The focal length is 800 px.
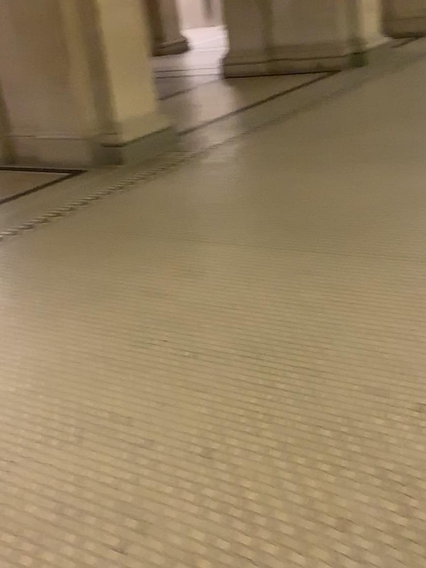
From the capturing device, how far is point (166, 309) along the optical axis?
3459 mm

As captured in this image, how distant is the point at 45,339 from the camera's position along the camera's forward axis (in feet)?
10.9

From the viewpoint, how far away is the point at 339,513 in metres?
2.05

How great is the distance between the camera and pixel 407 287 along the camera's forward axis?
3.33 metres

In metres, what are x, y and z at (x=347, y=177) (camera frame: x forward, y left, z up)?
(4.97, -0.83, 0.66)

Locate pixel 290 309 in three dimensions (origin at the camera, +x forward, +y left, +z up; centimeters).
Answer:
(328, -32, -11)

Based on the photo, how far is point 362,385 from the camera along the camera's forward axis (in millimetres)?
2639

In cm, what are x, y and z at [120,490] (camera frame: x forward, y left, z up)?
(226, 26, -59)

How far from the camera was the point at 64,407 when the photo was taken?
2.77m

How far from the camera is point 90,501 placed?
2.23m

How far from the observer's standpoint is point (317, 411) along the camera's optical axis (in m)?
2.53

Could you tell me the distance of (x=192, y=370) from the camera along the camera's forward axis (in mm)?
2900
